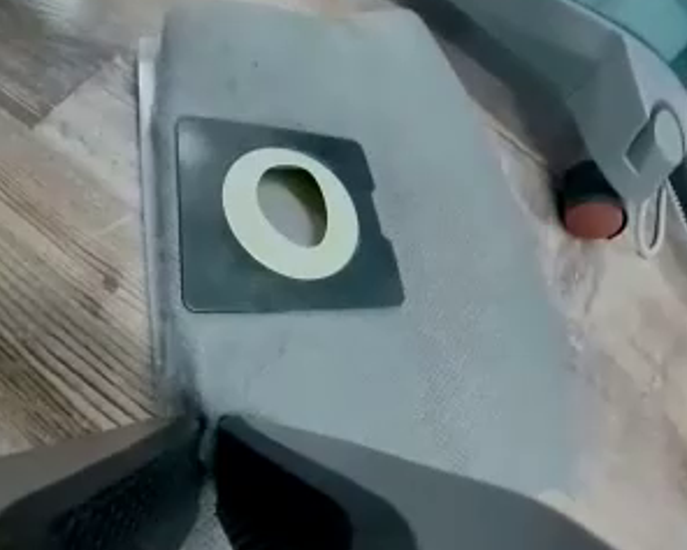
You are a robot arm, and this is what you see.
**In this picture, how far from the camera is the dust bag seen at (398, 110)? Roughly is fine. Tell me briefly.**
Maybe 22 cm.

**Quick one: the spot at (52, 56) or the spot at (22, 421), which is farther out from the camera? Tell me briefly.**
Farther: the spot at (52, 56)

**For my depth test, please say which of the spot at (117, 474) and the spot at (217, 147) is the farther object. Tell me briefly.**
The spot at (217, 147) is more distant.

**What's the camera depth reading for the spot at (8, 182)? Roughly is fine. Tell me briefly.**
13 cm.

